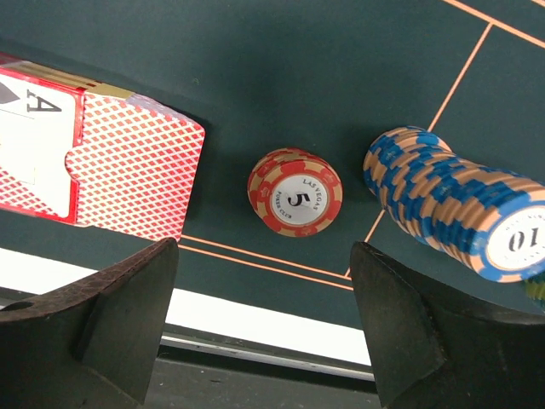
forward reach from fingertips to the cards seen at (111, 166)	26 millimetres
the red chip seen at (295, 192) left-right offset from the gripper axis	14 millimetres to the right
end effector lateral offset to the cards seen at (111, 166)	68 millimetres to the left
forward TCP travel left to the red chip seen at (295, 192)	21 millimetres
